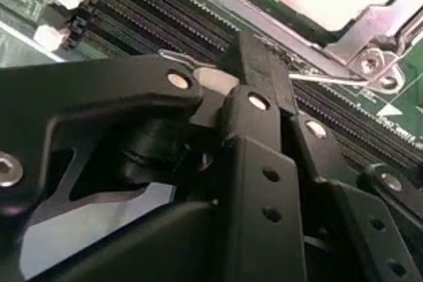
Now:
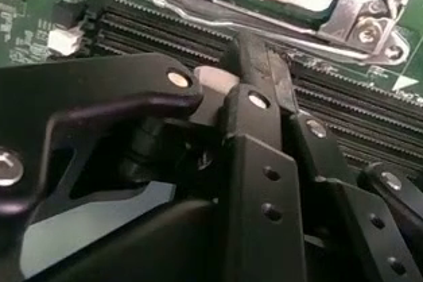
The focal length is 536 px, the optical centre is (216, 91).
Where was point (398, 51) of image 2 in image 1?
[392, 82]
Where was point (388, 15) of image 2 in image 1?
[395, 50]
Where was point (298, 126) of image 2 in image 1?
on the gripper
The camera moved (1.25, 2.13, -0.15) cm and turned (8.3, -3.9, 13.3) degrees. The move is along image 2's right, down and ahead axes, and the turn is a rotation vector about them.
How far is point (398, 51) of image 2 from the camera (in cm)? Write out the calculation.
Same point in image 1: (392, 82)
Lens distortion: small
Corrected for the turn = (392, 82) rotated by (-8.3, 3.9, -13.3) degrees = (436, 114)
Shift in y = 114 - 51 = 63 px
Pixels from centre = 114 - 91 = 23 px
Depth = (focal length * move down - pixels from centre * move ahead) / shift = (536 * 2.13 - 23 * (-0.15)) / 63 = (1141.68 - (-3.45)) / 63 = 1145.13 / 63 = 18.2 cm
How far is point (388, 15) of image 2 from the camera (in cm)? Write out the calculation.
Same point in image 1: (395, 50)
Lens distortion: small
Corrected for the turn = (395, 50) rotated by (-8.3, 3.9, -13.3) degrees = (429, 82)
Shift in y = 82 - 15 = 67 px
Pixels from centre = 82 - 91 = -9 px
Depth = (focal length * move down - pixels from centre * move ahead) / shift = (536 * 2.13 - (-9) * (-0.15)) / 67 = (1141.68 - 1.35) / 67 = 1140.33 / 67 = 17.0 cm
